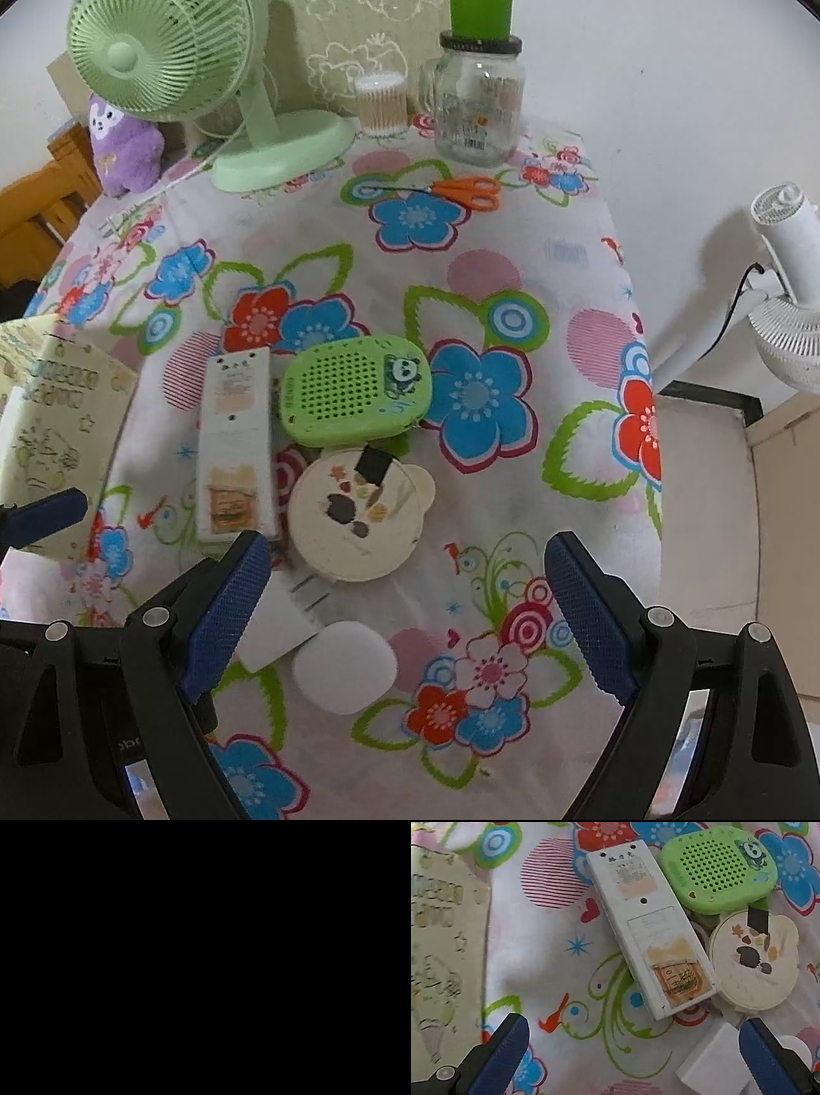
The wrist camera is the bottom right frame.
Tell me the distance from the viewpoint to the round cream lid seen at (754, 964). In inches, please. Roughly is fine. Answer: 7
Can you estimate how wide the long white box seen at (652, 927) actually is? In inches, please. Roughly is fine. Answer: 2
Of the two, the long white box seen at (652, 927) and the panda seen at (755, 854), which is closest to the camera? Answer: long white box
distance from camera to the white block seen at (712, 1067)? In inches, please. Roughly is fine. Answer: 6
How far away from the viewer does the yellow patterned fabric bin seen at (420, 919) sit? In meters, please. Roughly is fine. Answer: 0.11
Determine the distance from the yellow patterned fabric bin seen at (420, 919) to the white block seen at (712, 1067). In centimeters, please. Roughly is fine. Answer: 18
